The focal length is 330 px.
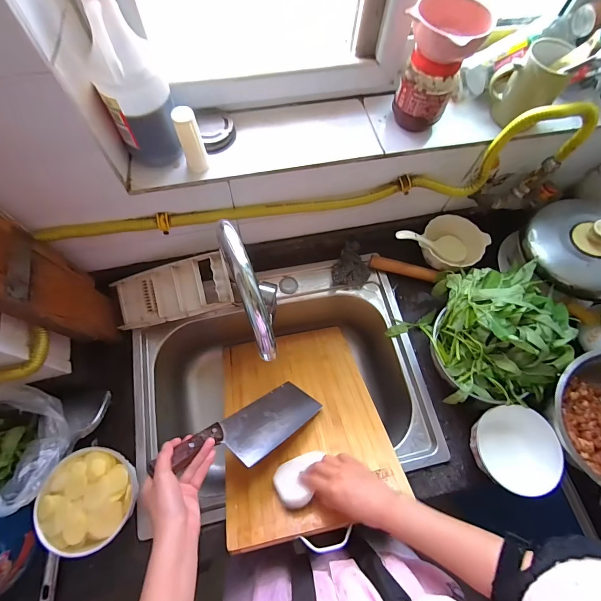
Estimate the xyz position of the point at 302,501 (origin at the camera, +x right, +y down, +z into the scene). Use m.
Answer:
(0.003, 0.302, 0.501)

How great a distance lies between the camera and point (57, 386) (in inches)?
22.91

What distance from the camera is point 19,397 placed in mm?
522

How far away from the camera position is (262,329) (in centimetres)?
36.8

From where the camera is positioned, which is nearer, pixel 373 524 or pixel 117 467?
pixel 373 524

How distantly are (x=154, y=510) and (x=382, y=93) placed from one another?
71.0 centimetres

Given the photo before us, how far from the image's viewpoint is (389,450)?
0.586 meters

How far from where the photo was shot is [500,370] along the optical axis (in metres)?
0.551

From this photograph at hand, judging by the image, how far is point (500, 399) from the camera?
0.560 metres

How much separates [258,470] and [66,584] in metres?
0.510

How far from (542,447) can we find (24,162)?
92.9 cm

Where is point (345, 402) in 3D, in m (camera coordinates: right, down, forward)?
(0.091, 0.204, 0.668)

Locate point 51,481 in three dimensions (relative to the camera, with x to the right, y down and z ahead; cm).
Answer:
(-36.6, 26.5, 49.1)

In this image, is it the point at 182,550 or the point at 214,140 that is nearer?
the point at 182,550

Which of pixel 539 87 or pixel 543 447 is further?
pixel 543 447

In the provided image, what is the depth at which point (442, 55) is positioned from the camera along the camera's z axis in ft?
1.440

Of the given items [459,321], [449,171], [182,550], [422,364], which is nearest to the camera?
[182,550]

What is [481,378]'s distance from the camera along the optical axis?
0.571 metres

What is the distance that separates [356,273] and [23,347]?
57.8cm

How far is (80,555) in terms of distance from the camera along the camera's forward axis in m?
0.470

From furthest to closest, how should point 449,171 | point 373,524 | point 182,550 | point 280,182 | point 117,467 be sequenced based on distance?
point 280,182, point 449,171, point 117,467, point 373,524, point 182,550

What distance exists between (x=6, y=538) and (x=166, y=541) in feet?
0.837

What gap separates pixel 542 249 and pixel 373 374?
0.433m
